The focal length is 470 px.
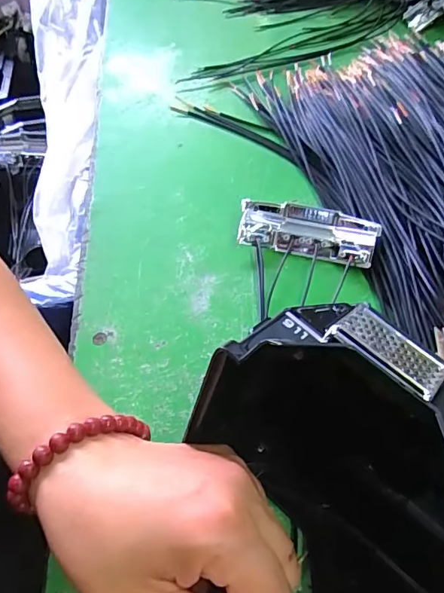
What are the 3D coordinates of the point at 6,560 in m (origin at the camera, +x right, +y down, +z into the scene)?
(-0.122, 0.150, 0.267)

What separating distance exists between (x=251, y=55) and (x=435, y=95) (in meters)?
0.17

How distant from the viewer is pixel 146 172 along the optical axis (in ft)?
1.29

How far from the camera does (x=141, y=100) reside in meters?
0.43

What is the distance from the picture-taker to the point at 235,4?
51.0 cm

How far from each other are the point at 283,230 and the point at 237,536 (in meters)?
0.23

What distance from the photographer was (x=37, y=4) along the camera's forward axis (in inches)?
22.02

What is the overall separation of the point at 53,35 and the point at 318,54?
0.958 ft

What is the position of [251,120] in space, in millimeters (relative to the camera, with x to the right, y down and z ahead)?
(26, -154, 416)

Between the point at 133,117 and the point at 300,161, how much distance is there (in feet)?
0.51

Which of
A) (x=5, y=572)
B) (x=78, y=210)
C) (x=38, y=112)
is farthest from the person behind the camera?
(x=38, y=112)

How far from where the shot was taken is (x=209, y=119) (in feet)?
1.38

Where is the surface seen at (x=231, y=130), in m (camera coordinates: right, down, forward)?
(0.009, -0.145, 0.415)

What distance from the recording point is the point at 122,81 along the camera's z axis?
0.45 meters

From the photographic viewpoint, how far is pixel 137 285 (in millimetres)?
339

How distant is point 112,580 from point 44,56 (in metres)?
0.53

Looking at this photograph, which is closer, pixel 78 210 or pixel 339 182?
pixel 339 182

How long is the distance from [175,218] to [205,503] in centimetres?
24.0

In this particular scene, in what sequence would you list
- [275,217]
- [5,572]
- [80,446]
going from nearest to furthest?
[80,446]
[5,572]
[275,217]

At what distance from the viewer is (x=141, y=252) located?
1.162ft

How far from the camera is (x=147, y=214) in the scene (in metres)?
0.37

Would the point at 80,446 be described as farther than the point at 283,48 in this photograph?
No

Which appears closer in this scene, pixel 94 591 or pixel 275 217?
pixel 94 591
